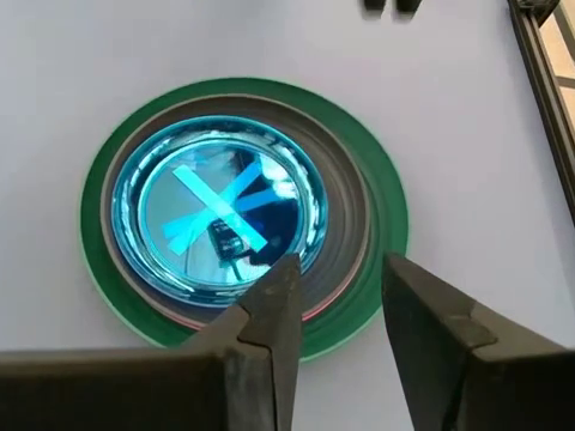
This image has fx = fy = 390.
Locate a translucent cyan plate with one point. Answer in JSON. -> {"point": [215, 216]}
